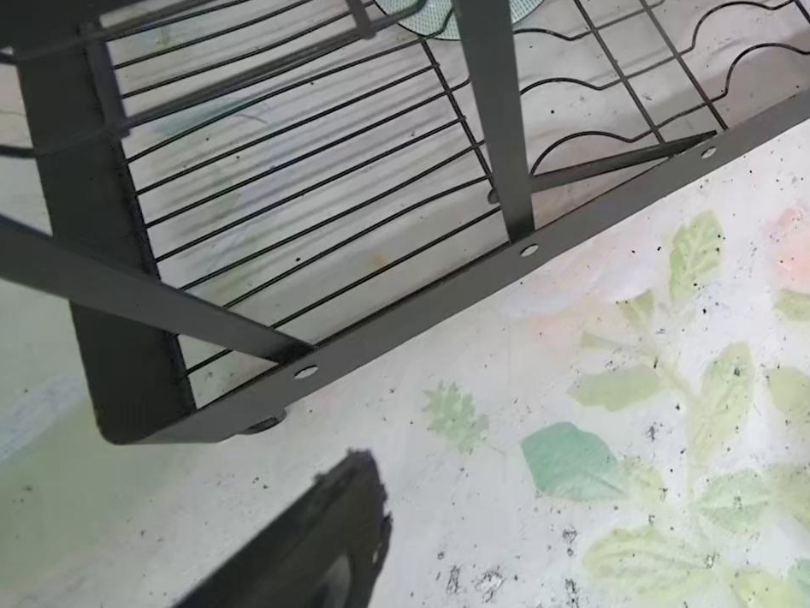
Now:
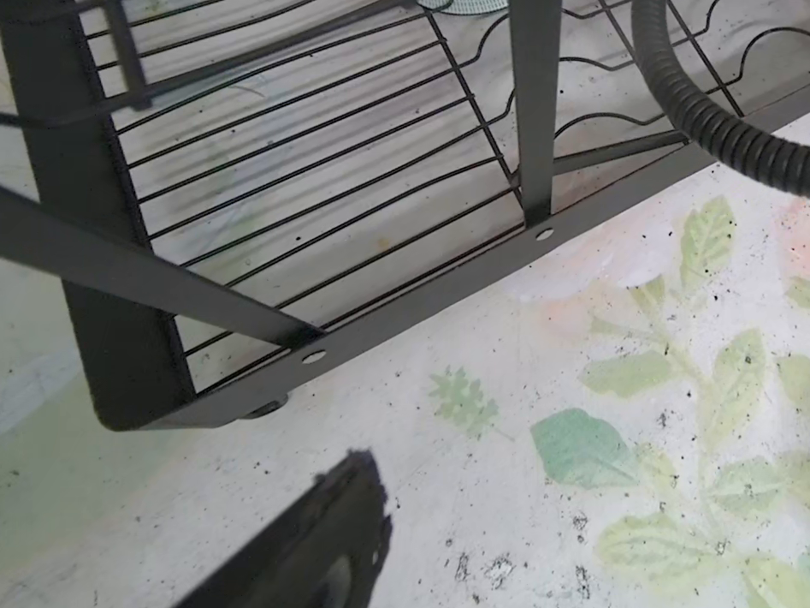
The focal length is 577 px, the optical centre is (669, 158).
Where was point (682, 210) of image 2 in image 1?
[671, 225]
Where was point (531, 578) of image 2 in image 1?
[521, 591]
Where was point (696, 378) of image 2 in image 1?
[685, 391]
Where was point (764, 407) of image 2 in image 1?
[753, 419]
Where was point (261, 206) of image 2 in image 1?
[263, 228]
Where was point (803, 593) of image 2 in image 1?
[793, 606]
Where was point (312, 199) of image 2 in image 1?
[312, 220]
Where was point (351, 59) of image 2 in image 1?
[349, 85]
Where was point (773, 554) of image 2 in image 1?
[763, 567]
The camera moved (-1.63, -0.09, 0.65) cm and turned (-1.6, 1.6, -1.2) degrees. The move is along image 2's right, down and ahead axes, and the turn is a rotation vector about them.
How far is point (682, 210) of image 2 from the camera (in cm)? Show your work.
Match in image 1: (671, 225)
Lens distortion: small
Without the rotation = (671, 225) rotated by (1.6, -1.6, 1.2) degrees = (654, 209)
Shift in x = 654 - 682 = -28 px
Pixels from centre = 654 - 669 = -15 px
Depth = (focal length * move right - pixels from centre * move ahead) / shift = (577 * (-1.63) - (-15) * 0.65) / (-28) = (-940.51 - (-9.75)) / (-28) = -930.76 / (-28) = 33.2 cm
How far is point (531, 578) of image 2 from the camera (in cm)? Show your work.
Match in image 1: (521, 591)
Lens distortion: small, but non-square pixels can throw off triangulation
Depth: about 25.2 cm
